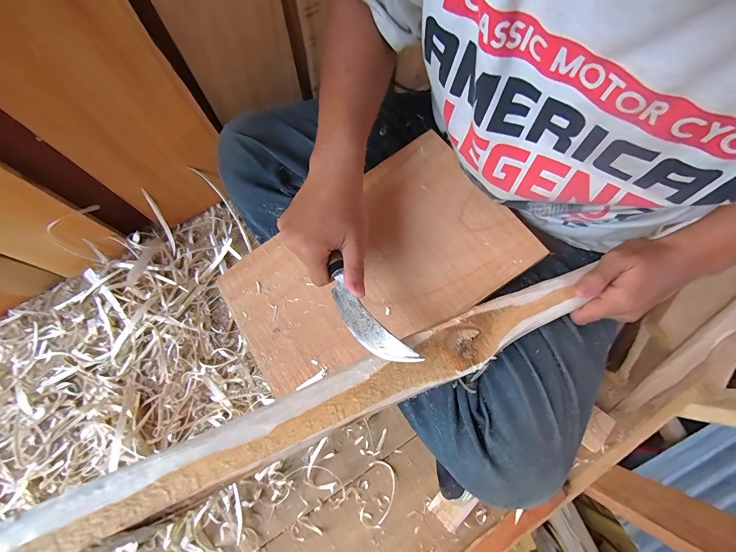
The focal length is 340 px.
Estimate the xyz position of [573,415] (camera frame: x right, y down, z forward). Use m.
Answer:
(0.191, 0.130, 0.314)

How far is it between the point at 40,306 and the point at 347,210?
59.9cm

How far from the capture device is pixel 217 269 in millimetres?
578

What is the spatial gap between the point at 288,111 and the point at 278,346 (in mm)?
302

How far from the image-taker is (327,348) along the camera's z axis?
0.369 meters

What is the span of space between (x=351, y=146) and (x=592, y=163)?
206 millimetres

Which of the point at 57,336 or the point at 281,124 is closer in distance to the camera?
the point at 281,124

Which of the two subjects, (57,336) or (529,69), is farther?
(57,336)

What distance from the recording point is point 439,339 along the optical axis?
286 mm

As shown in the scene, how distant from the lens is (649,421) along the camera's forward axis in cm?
51.7

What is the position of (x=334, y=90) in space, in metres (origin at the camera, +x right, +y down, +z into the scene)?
(-0.034, -0.184, 0.337)

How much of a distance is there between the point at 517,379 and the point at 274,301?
0.880 ft

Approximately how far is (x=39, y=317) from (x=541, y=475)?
750 mm

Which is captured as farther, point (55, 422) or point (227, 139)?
point (55, 422)

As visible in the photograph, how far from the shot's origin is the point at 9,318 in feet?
1.831

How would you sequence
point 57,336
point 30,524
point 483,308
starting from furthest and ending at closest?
point 57,336 > point 483,308 > point 30,524

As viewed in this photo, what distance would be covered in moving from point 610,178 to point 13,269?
2.485ft

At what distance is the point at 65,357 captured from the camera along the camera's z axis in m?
0.542

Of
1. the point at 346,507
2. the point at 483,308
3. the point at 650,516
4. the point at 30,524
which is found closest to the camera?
the point at 30,524

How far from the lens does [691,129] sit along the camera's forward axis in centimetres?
20.5

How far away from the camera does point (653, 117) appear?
0.213 metres

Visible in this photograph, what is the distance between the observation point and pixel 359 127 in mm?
336

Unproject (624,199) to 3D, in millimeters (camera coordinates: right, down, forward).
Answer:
(217, -64, 285)
